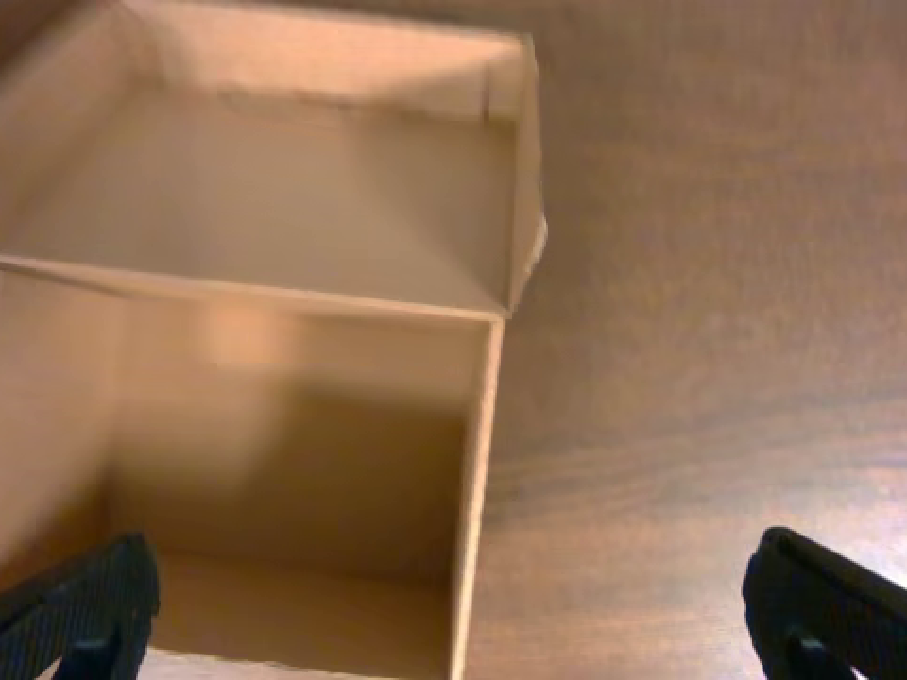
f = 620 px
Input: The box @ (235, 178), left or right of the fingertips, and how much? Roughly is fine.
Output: left by 96 mm
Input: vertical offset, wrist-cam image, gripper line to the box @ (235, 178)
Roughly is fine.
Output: up by 20 mm
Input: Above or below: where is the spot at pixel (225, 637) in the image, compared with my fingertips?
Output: below
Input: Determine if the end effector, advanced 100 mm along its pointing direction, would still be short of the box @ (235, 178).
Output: yes
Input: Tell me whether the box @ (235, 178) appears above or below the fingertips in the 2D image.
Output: above
